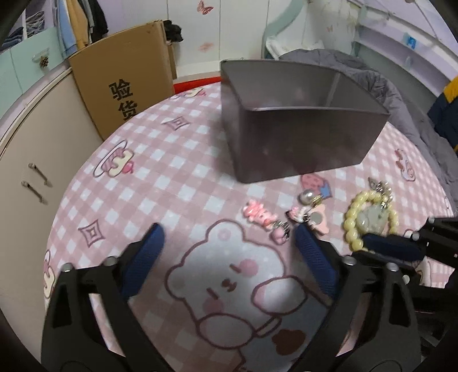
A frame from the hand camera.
Relative to the tall cardboard box at 123,74, is steering to the right a move away from or toward it?
A: toward
B: away from
Answer: B: away from
If I add a logo on one half, which half makes it overlap the part of the tall cardboard box at 123,74, left or right?
A: right
B: left
Answer: B: left
